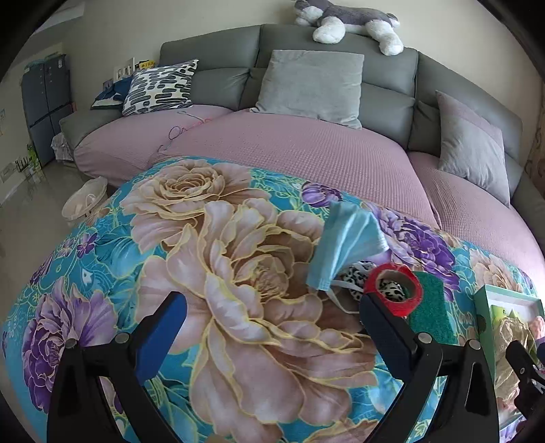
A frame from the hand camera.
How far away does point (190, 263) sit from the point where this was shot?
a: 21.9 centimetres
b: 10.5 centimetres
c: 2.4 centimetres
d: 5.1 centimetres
a

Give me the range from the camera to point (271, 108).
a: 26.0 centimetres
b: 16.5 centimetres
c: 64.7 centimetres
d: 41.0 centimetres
c

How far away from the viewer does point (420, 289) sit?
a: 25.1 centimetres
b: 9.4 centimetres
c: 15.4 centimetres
c

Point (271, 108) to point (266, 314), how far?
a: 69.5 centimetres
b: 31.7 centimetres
a

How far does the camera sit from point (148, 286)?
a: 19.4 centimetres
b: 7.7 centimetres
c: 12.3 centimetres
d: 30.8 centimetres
a

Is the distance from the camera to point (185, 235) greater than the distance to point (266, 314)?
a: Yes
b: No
a

